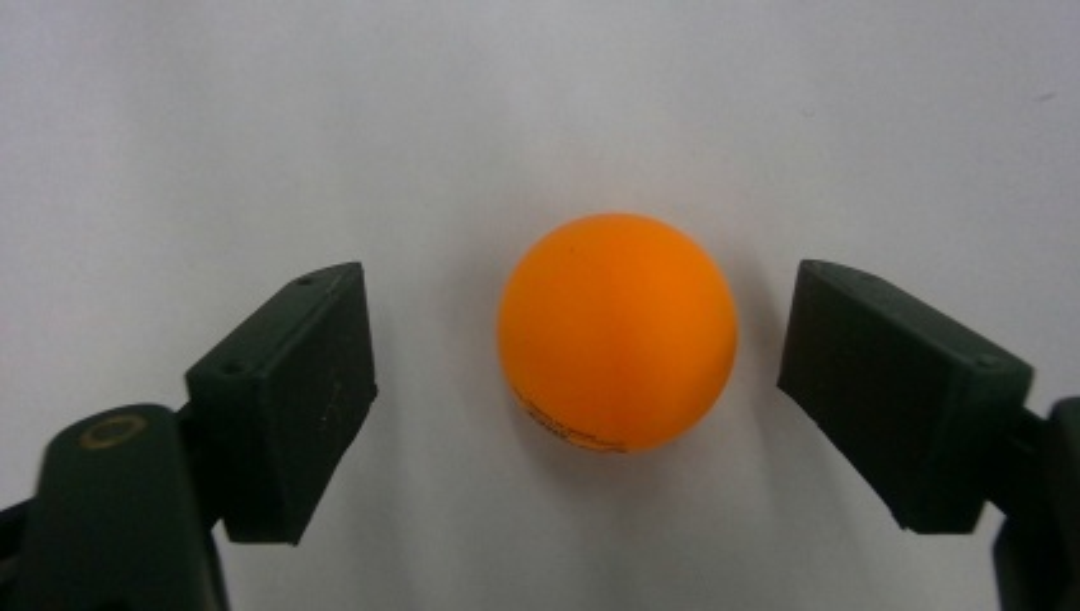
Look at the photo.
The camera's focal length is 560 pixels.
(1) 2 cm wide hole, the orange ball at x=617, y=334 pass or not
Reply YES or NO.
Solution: NO.
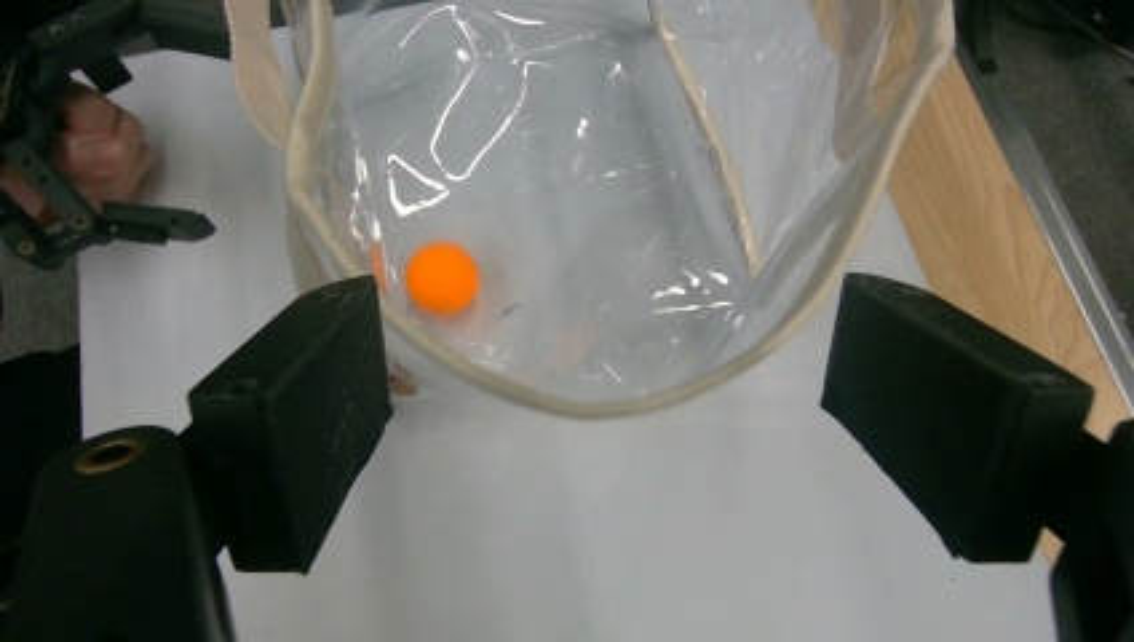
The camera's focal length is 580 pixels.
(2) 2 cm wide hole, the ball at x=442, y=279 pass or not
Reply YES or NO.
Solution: NO.
